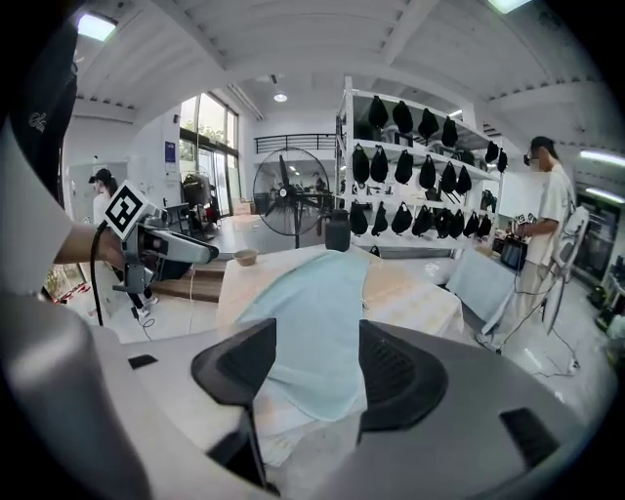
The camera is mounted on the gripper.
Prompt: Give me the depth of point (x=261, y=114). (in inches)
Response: ~192.6 inches.

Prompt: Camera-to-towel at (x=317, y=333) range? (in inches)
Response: ~12.1 inches.

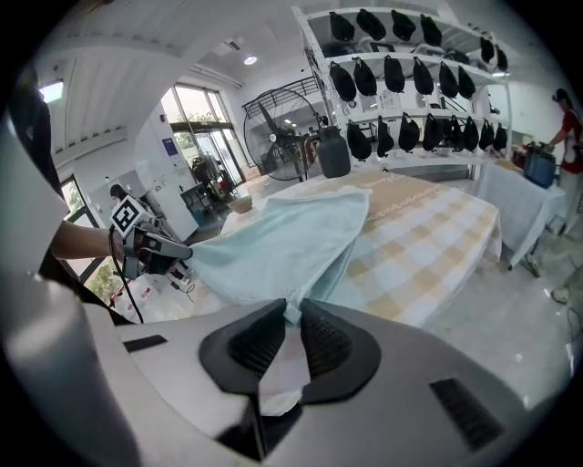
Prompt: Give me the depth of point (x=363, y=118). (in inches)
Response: ~27.9 inches.

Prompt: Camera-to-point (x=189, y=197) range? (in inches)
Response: ~105.7 inches.

